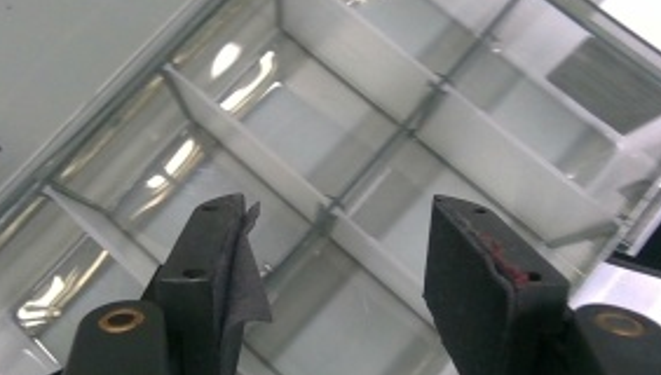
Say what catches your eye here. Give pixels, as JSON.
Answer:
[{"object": "divided box", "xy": [401, 108]}]

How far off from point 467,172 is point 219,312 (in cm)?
12.6

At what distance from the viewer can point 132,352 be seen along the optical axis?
6.0 cm

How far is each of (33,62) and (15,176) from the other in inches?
2.04

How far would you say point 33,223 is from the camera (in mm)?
171

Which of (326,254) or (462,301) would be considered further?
(326,254)

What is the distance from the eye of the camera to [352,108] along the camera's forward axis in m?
0.190

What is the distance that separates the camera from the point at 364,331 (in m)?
0.172

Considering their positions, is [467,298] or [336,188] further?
[336,188]

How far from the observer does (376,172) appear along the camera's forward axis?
0.607 ft

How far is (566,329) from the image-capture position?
75 mm

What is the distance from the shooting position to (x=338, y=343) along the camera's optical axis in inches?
6.70

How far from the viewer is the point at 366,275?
176 mm

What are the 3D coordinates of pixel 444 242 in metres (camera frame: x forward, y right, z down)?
(0.098, 0.021, 0.011)

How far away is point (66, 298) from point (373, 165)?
11.7cm

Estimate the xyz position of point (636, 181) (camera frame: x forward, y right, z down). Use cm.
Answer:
(15.9, 9.1, -0.2)

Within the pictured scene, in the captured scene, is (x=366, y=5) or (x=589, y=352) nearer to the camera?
(x=589, y=352)

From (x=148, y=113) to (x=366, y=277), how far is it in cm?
9.8
